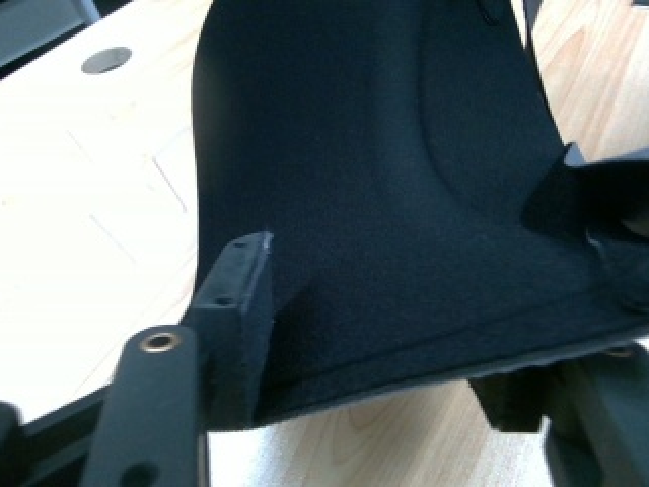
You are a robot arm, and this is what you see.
Q: Estimate how far from the lens point [74, 240] is. In cm, please.
A: 26.7 cm.
Q: Estimate how far from the lens point [270, 459] is. In cm, please.
A: 17.6 cm.
Q: Estimate how far from the lens point [558, 43] is. In cm, please.
A: 34.4 cm.
Q: Estimate how far from the lens point [161, 309] is. In cm, please.
A: 22.7 cm.
Q: Estimate how far from the lens point [335, 437] is. In cm, please.
A: 17.9 cm.
Q: Estimate how far from the lens point [187, 47] is. In cm, please.
A: 41.3 cm.
Q: What is the true 3D distance from point [187, 47] to point [558, 43] in cm?
A: Roughly 32.1 cm.
Q: Estimate the distance from the camera to point [193, 425]. In cm, please.
A: Roughly 5.5 cm.
